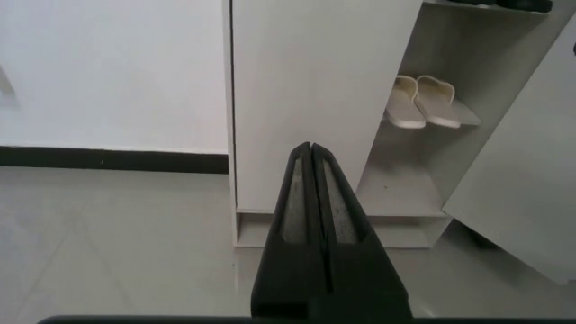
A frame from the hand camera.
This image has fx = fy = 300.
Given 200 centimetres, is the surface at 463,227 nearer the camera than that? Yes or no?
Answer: Yes
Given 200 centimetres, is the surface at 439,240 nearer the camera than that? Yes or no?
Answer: Yes
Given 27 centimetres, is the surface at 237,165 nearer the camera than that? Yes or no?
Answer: No
